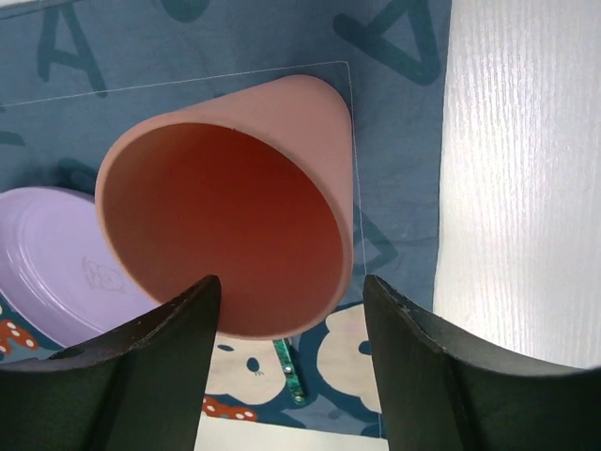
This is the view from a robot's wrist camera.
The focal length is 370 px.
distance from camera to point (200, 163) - 17 centimetres.
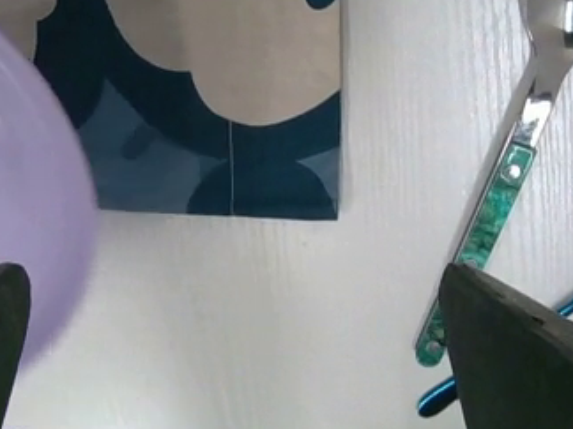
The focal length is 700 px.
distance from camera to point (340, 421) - 36 centimetres.
